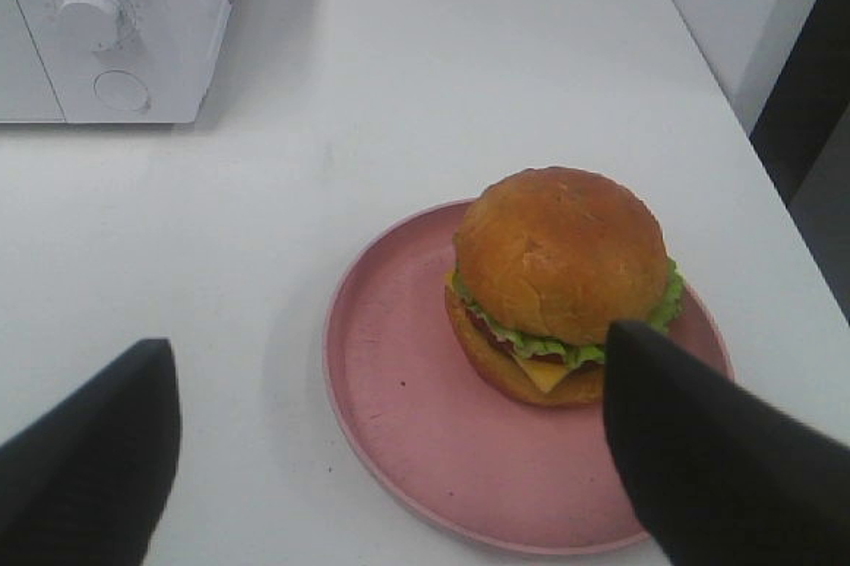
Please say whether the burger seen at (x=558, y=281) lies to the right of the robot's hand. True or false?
true

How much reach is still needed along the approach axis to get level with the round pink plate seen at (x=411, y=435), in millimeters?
about 209 millimeters

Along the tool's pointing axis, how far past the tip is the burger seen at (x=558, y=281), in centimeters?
about 20.0 centimeters

